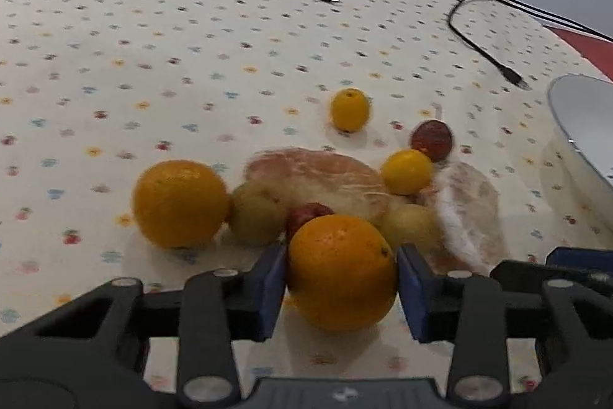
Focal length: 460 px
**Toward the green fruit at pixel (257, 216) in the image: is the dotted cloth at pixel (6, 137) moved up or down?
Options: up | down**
down

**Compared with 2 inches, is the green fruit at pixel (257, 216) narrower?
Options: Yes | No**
Yes

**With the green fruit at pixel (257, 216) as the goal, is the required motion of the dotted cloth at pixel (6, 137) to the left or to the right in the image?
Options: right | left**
right

